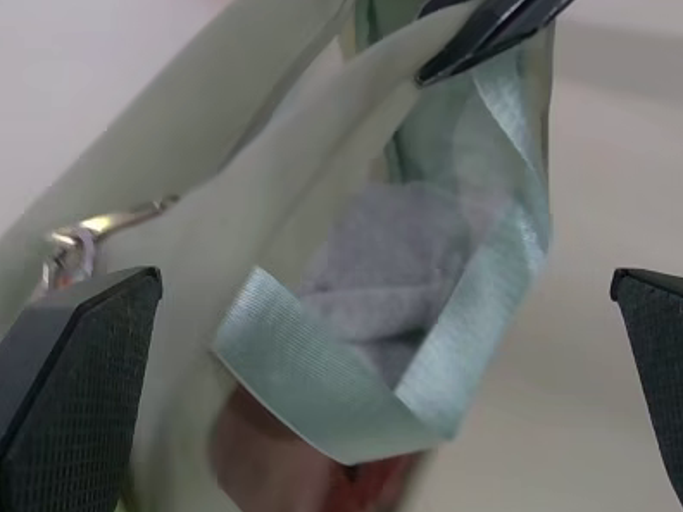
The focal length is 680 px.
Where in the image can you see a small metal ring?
(88, 240)

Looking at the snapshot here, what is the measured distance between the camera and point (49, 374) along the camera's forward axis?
67 millimetres

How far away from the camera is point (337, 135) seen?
0.163 metres

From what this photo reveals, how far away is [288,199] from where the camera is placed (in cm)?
15.1

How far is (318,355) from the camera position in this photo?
14.9 centimetres

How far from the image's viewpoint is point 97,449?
3.05 inches

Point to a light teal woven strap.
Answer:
(475, 347)

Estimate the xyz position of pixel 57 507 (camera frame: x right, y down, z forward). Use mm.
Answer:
(-28, 25, 68)

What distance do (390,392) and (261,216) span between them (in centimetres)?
5.3

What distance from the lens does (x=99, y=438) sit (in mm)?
78

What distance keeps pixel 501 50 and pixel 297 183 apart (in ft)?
0.291

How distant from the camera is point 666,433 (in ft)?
0.291

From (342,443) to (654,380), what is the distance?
0.275 ft

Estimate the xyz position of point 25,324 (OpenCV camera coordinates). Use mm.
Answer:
(-35, 8, 75)

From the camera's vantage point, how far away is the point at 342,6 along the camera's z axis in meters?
0.208
